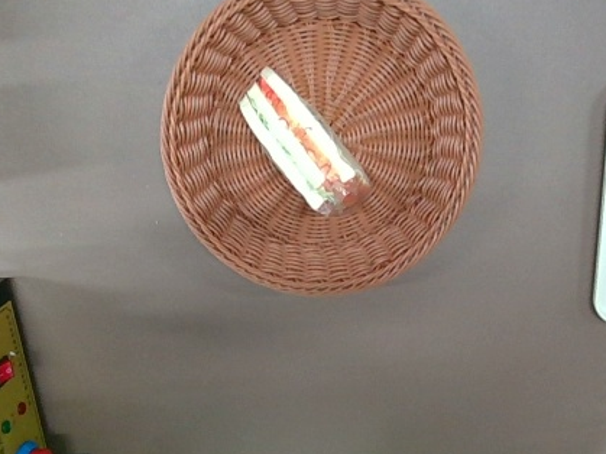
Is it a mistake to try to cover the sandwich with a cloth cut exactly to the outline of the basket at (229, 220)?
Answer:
no
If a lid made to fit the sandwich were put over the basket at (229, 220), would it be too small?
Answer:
yes
